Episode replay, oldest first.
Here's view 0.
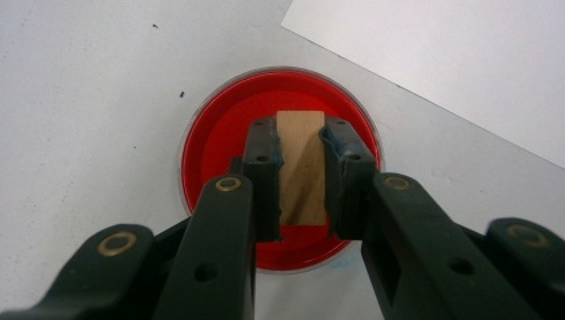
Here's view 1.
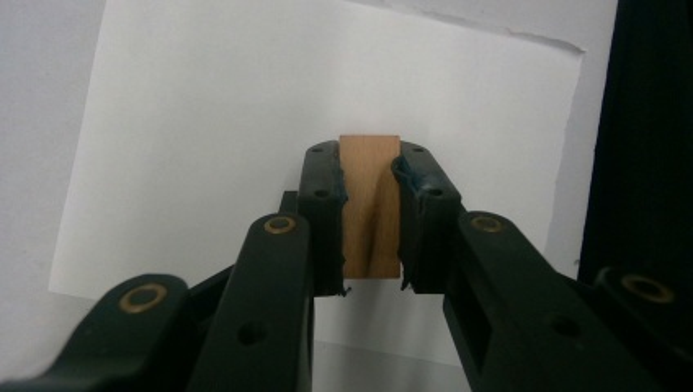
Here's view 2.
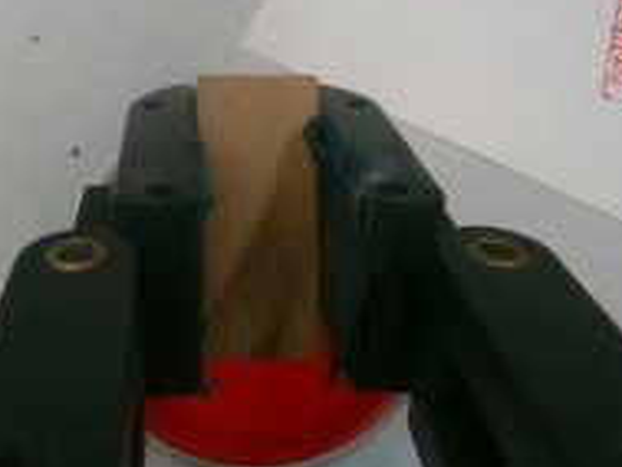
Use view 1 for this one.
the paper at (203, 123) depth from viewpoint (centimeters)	10.8
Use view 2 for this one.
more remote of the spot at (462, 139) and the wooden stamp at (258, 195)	spot at (462, 139)
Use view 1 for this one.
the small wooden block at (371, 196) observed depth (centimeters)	9.9
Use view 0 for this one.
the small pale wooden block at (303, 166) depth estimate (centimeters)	10.0
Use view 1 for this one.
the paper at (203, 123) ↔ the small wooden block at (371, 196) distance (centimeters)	5.6
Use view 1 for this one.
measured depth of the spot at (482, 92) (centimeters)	11.1
